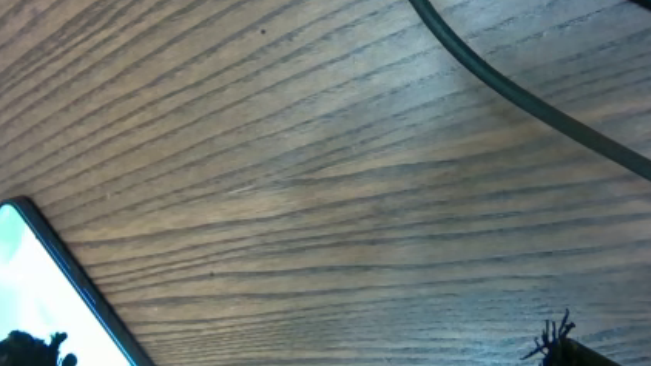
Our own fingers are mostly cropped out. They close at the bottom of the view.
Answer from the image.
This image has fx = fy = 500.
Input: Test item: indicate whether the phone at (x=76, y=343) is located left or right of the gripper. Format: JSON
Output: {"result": "left"}
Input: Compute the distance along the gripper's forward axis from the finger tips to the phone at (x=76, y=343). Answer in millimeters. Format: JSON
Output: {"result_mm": 113}
